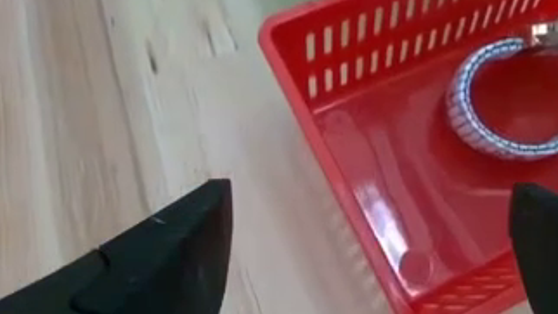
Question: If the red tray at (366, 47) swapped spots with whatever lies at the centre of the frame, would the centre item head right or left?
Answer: Right.

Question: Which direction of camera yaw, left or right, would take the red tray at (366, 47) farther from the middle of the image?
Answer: Left.

